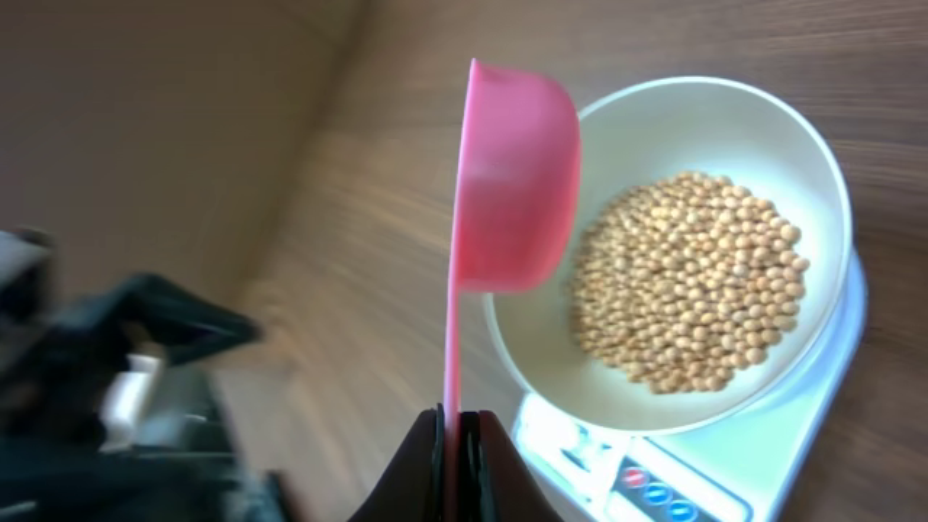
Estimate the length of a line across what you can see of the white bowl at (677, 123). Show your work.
Real size: about 15.4 cm
Edge pixels: (597, 424), (768, 93)
Apparent size = sqrt((768 - 597)^2 + (424 - 93)^2) = 373 px
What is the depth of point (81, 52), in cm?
68.8
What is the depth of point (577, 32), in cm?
42.6
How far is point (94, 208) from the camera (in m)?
0.748
